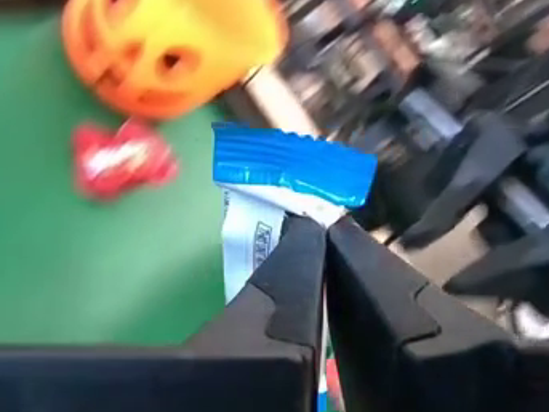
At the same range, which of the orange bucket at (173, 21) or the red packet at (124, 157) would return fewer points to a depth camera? the red packet
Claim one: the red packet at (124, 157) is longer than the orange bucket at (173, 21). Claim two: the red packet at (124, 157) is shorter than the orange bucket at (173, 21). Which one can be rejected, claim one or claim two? claim one
